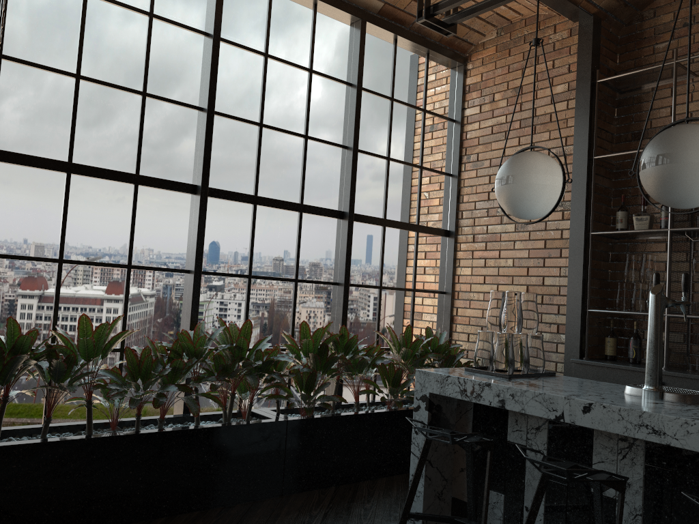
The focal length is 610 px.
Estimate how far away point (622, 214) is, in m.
4.469
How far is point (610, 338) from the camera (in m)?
4.424
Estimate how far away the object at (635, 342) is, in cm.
429.8
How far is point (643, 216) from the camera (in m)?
4.283
